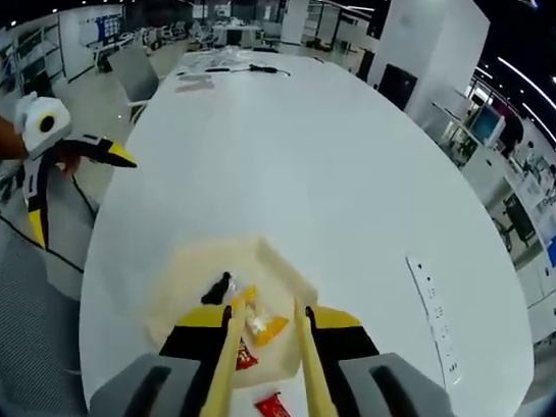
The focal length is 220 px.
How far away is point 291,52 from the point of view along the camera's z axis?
4461 millimetres

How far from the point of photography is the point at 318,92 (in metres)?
0.822

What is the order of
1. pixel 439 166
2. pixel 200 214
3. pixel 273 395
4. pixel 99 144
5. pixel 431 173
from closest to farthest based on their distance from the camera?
pixel 273 395
pixel 99 144
pixel 200 214
pixel 431 173
pixel 439 166

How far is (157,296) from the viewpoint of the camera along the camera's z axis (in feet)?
0.740

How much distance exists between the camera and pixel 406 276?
0.333m

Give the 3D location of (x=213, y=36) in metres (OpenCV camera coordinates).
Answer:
(-1.535, -4.290, 3.892)

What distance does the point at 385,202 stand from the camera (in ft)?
1.459

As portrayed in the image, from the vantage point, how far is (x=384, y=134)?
2.230 ft

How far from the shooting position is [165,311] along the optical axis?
0.752 ft

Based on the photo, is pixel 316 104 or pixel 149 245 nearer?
pixel 149 245

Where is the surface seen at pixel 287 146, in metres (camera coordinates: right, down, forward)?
(0.023, -0.151, 0.509)

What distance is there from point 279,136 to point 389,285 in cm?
42.6

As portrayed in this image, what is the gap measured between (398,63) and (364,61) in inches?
32.86

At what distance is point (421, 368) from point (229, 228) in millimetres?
412

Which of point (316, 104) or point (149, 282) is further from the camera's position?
point (316, 104)

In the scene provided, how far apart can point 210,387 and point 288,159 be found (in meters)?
0.462

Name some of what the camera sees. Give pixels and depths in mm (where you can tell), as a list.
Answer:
- desk (336, 172): 475 mm
- chair (23, 326)
- yellow-orange packet (264, 320): 240 mm

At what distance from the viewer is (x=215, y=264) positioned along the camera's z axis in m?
0.288
